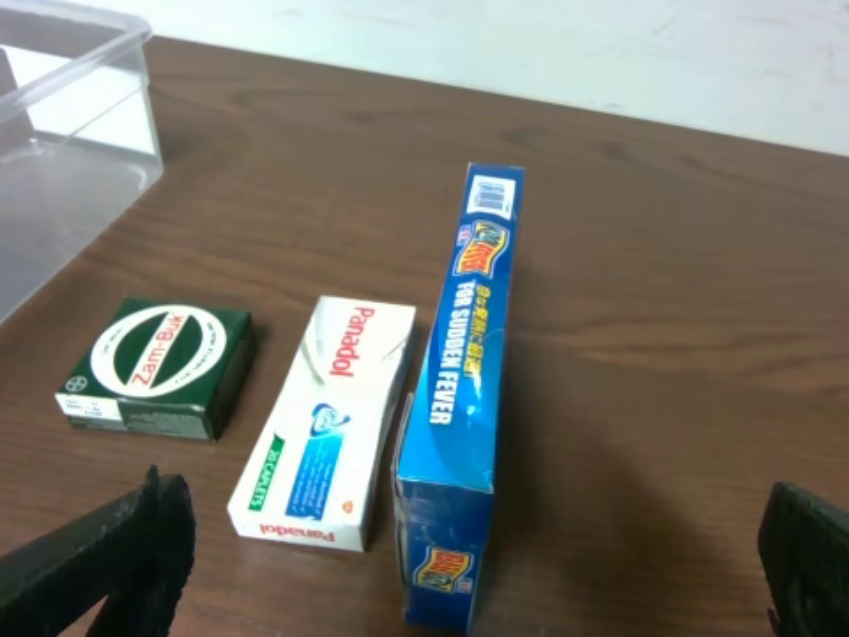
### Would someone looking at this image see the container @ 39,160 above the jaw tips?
yep

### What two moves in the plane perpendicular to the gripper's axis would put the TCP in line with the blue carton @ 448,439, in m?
0.008 m left, 0.023 m down

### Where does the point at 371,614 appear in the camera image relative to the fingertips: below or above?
below

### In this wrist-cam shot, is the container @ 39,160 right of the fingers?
nope

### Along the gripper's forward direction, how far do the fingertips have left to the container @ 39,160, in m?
0.222 m

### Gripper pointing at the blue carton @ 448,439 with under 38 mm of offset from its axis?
yep

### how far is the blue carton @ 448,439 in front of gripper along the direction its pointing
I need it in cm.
5.5 cm

